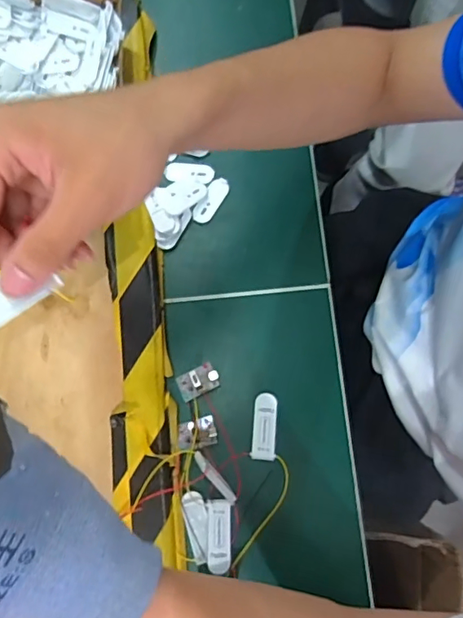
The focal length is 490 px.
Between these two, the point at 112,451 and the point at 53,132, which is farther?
the point at 112,451

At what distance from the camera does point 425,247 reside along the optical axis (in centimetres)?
53.6

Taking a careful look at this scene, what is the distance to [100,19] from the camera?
1.556 ft

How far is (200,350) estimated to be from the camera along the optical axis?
1.512 ft

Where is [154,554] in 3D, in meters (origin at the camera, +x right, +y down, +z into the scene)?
(-0.038, 0.120, 0.241)

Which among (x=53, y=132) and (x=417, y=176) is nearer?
(x=53, y=132)

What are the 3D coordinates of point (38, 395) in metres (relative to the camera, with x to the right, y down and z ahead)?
(-0.175, 0.079, 0.446)

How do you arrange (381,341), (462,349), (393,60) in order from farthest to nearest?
1. (381,341)
2. (462,349)
3. (393,60)

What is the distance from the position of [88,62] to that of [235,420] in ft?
1.184

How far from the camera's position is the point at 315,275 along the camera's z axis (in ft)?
1.571

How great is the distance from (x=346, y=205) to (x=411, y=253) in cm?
48.7

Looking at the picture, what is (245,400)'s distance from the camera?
451 millimetres

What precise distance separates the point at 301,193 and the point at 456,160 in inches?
14.11

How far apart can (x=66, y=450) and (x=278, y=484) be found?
19.1 centimetres

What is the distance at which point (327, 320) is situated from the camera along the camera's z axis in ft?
1.552

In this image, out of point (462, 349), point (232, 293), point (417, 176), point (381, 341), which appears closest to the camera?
point (462, 349)

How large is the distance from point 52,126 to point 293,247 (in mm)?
309

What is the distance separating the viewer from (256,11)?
0.557m

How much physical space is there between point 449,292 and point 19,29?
456 millimetres

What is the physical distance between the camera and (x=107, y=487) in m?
0.428

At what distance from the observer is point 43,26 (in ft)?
1.495

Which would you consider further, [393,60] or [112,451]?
[112,451]

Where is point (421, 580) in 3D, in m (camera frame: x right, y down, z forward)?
(0.270, 0.385, 0.703)
